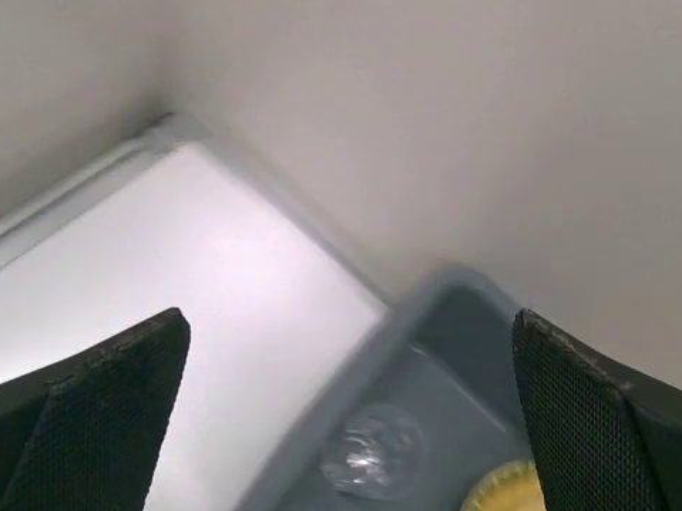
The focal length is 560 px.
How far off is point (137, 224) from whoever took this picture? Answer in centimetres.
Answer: 61.4 centimetres
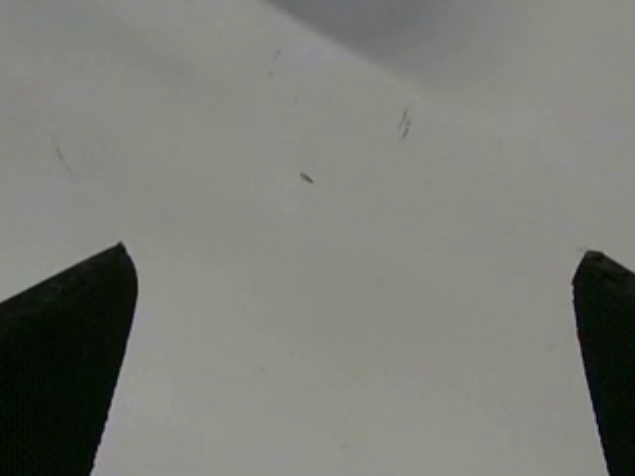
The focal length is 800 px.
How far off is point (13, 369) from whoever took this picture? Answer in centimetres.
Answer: 10.7 centimetres
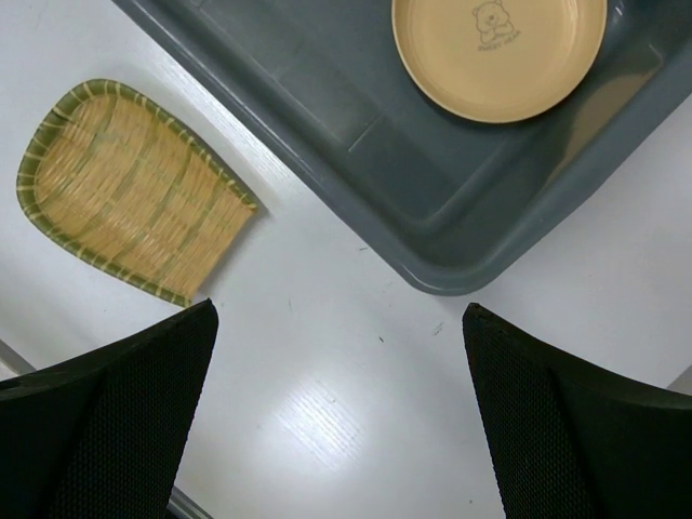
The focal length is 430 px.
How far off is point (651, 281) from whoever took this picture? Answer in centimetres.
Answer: 45.5 centimetres
